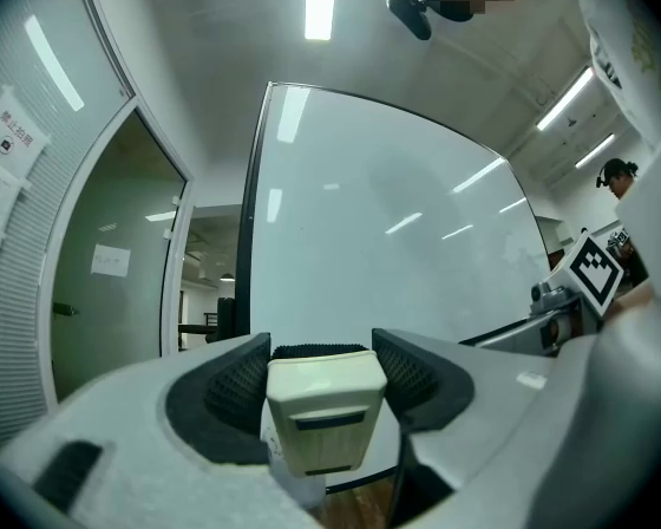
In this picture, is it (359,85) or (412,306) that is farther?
(359,85)

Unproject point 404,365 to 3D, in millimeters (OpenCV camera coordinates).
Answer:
(32, 43, 69)

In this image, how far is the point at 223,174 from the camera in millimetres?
1555

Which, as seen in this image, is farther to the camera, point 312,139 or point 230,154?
point 230,154

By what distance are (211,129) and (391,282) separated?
2.413 metres

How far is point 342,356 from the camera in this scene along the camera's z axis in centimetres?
7.7

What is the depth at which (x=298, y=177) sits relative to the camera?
0.912 feet

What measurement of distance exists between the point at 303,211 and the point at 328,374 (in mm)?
239

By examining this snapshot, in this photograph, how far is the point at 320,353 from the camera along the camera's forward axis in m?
0.081

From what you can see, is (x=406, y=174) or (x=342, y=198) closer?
(x=342, y=198)

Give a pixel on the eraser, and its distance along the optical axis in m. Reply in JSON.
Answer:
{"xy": [325, 406], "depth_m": 0.062}

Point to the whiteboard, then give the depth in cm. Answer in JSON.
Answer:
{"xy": [373, 242], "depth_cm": 28.5}

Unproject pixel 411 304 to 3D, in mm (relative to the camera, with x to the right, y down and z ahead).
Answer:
(131, 65, 278)

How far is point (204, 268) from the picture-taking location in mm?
3487

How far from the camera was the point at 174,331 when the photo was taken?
1133mm

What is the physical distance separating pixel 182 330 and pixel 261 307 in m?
1.636

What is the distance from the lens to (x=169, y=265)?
1165 mm

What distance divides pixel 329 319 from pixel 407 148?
0.439 meters

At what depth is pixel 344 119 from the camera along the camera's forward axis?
1.153ft
